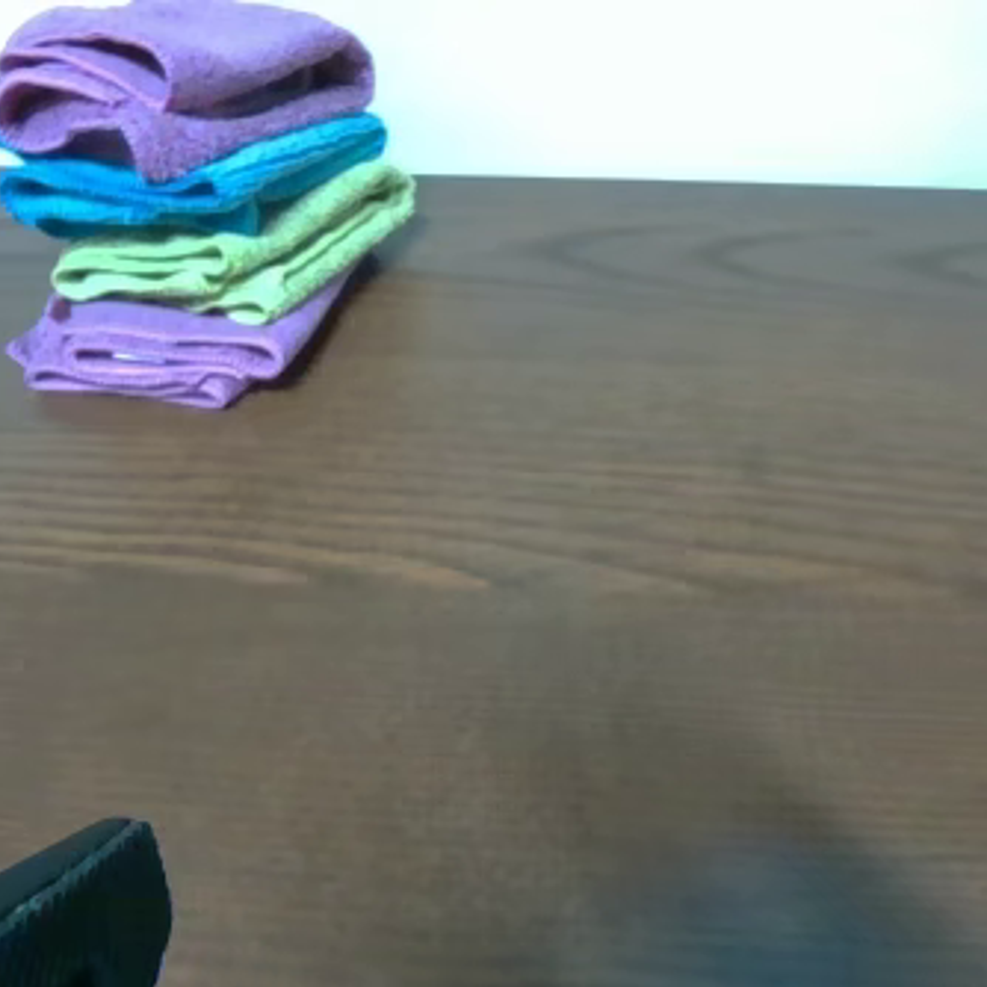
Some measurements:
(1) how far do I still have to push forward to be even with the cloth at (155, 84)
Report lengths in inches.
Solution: Something like 13.0 in.
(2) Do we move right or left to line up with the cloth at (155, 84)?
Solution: left
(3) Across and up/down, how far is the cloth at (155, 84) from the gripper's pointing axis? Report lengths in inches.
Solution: Move 6.6 in to the left and 2.6 in up.
